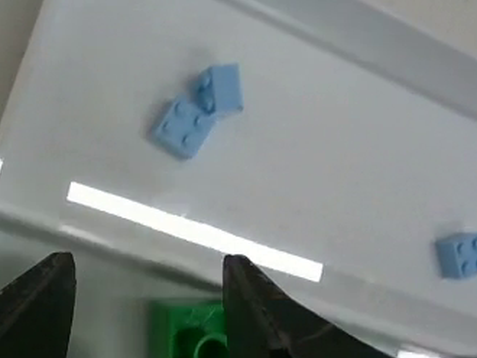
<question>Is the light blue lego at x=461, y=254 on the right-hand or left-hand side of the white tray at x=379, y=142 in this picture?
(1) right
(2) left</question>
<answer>(1) right</answer>
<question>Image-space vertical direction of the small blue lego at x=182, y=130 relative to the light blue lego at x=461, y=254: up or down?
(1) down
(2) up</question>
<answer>(2) up</answer>
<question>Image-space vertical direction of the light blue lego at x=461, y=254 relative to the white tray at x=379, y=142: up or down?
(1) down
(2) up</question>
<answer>(1) down</answer>
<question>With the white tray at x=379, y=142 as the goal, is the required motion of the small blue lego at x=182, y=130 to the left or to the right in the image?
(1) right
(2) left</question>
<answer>(1) right</answer>
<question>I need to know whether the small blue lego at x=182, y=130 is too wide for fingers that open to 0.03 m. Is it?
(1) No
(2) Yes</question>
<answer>(1) No</answer>
